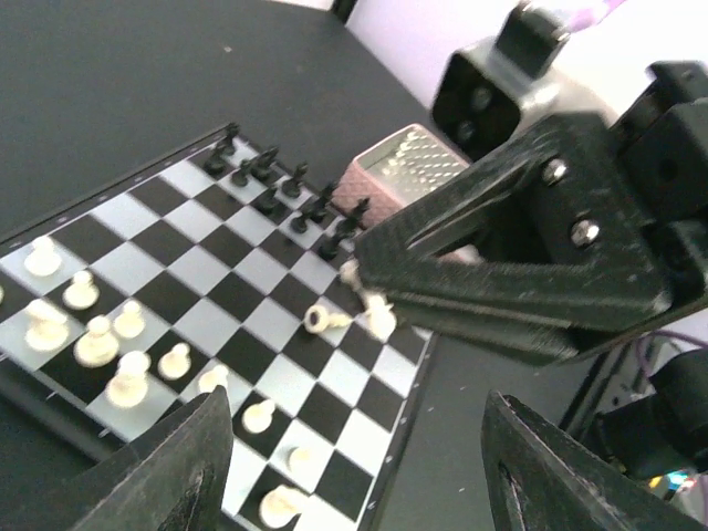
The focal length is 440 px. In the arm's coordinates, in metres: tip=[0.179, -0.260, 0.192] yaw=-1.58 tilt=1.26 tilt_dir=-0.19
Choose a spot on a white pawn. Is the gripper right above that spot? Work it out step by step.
White pawn: at (80, 295)
Going straight down, the gripper lands: below the image
Offset right in the image ≈ -0.093 m
Offset up in the image ≈ 0.113 m
Image right, in the arm's axes = (cos(yaw), sin(yaw)) = (cos(-1.58), sin(-1.58)) = (-0.009, -1.000)
Image up, in the arm's axes = (-sin(yaw), cos(yaw)) = (1.000, -0.009)
Move = offset right * image right + offset up * image up = -0.093 * (-0.009, -1.000) + 0.113 * (1.000, -0.009) = (0.114, 0.092) m
Goal = tip + move = (0.179, -0.260) + (0.114, 0.092) = (0.293, -0.168) m
Distance to move = sqrt(0.114^2 + 0.092^2) = 0.146 m
Lined up (within 0.02 m)? 0.146 >= 0.02, so no
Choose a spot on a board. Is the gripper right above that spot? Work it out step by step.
Board: at (178, 240)
Going straight down, the gripper lands: below the image
Offset right in the image ≈ -0.058 m
Offset up in the image ≈ 0.182 m
Image right, in the arm's axes = (cos(yaw), sin(yaw)) = (cos(-1.58), sin(-1.58)) = (-0.009, -1.000)
Image up, in the arm's axes = (-sin(yaw), cos(yaw)) = (1.000, -0.009)
Move = offset right * image right + offset up * image up = -0.058 * (-0.009, -1.000) + 0.182 * (1.000, -0.009) = (0.183, 0.056) m
Goal = tip + move = (0.179, -0.260) + (0.183, 0.056) = (0.362, -0.204) m
Distance to move = sqrt(0.183^2 + 0.056^2) = 0.191 m
Lined up (within 0.02 m)? 0.191 >= 0.02, so no
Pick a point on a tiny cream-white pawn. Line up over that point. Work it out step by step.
Tiny cream-white pawn: at (128, 323)
Going straight down, the gripper lands: below the image
Offset right in the image ≈ -0.064 m
Offset up in the image ≈ 0.103 m
Image right, in the arm's axes = (cos(yaw), sin(yaw)) = (cos(-1.58), sin(-1.58)) = (-0.009, -1.000)
Image up, in the arm's axes = (-sin(yaw), cos(yaw)) = (1.000, -0.009)
Move = offset right * image right + offset up * image up = -0.064 * (-0.009, -1.000) + 0.103 * (1.000, -0.009) = (0.104, 0.063) m
Goal = tip + move = (0.179, -0.260) + (0.104, 0.063) = (0.283, -0.197) m
Distance to move = sqrt(0.104^2 + 0.063^2) = 0.122 m
Already lined up (within 0.02 m)? 0.122 >= 0.02, so no
